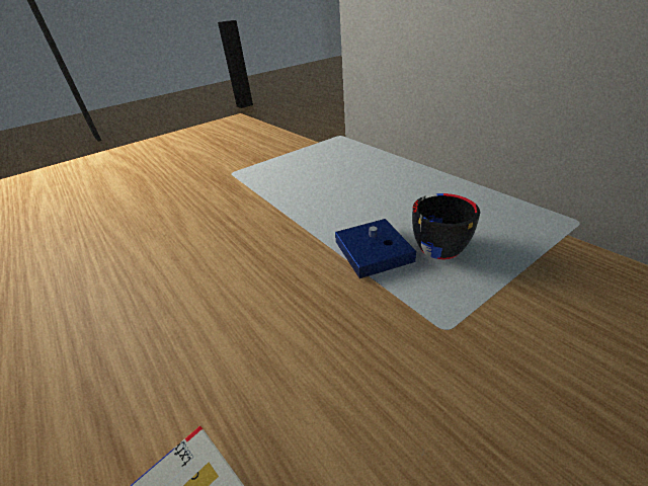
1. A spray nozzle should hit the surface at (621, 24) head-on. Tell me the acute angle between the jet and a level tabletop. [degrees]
0
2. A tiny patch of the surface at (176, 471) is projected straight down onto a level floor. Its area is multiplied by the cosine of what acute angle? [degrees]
0
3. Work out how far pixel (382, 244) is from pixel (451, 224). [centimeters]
6.9
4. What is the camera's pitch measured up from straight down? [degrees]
54
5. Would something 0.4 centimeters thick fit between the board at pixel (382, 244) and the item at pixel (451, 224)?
yep
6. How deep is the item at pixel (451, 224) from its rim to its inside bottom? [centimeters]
4.2
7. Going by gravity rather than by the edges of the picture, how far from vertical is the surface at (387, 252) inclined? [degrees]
89
